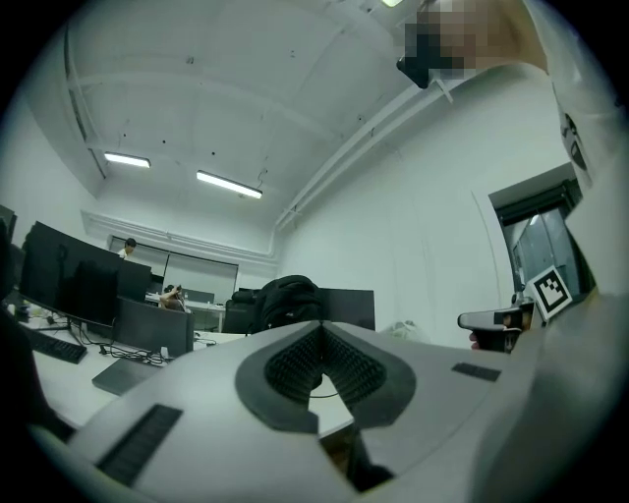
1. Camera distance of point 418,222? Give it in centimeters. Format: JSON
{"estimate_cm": 115.2}
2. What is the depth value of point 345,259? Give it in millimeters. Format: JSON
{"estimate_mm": 1850}
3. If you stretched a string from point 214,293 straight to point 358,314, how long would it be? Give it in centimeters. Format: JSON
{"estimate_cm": 346.2}
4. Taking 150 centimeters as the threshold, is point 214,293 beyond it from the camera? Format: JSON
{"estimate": true}
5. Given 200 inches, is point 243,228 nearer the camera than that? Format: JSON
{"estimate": true}
